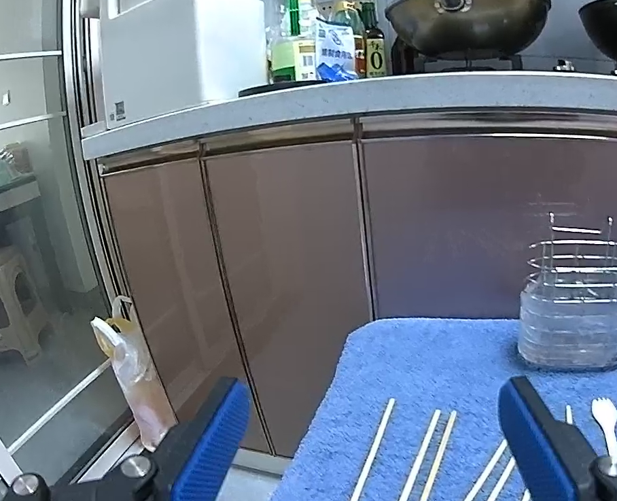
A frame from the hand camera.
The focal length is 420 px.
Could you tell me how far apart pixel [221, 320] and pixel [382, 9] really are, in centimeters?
85 centimeters.
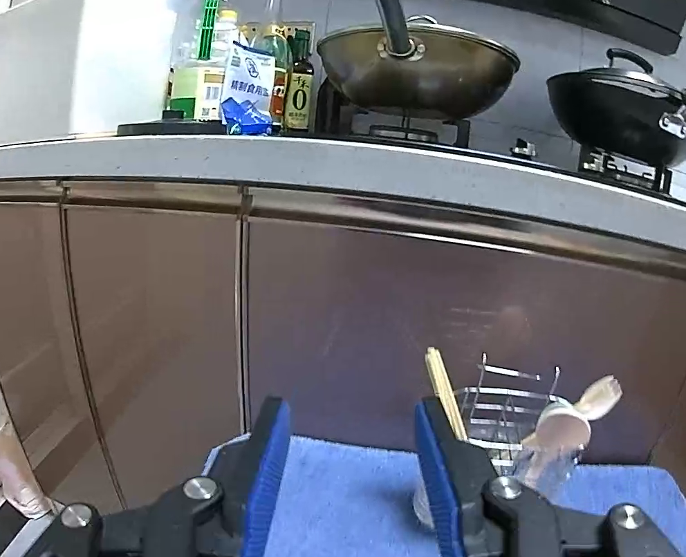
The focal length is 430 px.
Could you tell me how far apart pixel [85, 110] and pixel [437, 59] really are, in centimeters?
46 centimeters.
